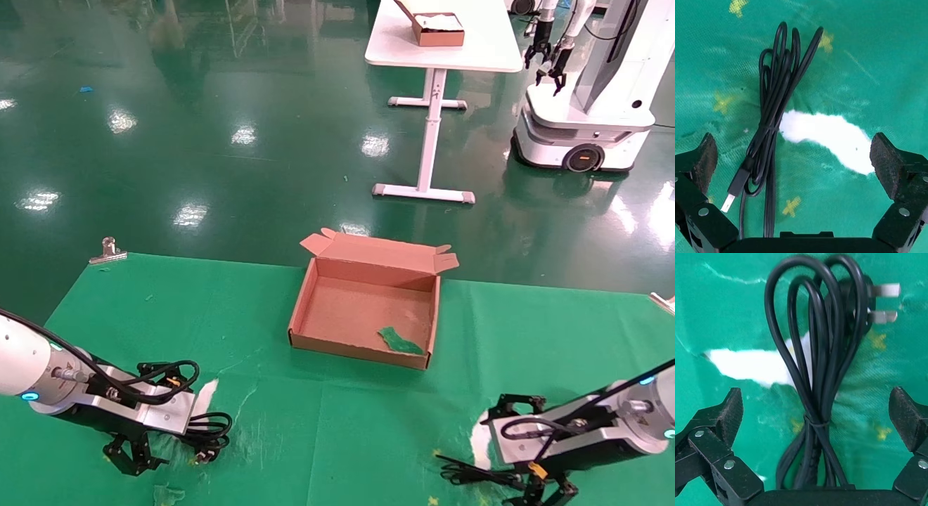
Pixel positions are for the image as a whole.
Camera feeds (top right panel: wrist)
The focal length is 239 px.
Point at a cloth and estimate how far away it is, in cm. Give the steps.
Location: (825, 134)
Edge pixels: (826, 148), (841, 115)
Size in pixels = √((841 - 826)² + (148 - 115)²) = 36 px
True size ≈ 2.4 cm
Depth = focal length × true size / size in pixels = 239 × 2.4 / 36 = 15.9 cm
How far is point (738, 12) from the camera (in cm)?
14.2
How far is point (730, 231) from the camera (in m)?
0.073
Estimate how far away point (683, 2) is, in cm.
13.6
